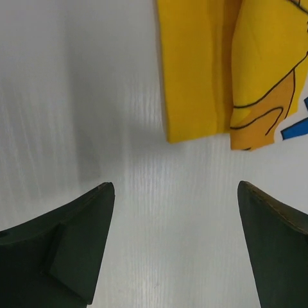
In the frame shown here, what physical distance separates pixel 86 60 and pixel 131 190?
85mm

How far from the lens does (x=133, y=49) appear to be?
144mm

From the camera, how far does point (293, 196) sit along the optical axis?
238 mm

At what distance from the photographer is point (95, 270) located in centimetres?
11.8

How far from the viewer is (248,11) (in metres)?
0.134

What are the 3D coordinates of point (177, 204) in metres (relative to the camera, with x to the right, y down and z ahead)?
(0.018, 0.038, 0.188)

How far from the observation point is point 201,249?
8.34 inches

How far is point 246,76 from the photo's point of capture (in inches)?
5.79

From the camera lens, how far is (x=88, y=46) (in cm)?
13.5

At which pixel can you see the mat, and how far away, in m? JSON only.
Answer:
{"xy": [221, 70], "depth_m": 0.166}

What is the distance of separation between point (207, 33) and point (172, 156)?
0.272ft

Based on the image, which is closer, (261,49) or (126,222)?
(261,49)

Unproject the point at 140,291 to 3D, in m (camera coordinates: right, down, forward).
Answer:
(-0.010, 0.109, 0.198)

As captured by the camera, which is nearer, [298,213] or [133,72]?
[298,213]

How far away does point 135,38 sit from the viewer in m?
0.142

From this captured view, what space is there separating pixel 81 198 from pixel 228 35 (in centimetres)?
13.4

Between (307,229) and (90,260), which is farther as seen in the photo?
(90,260)

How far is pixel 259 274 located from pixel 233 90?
4.17 inches
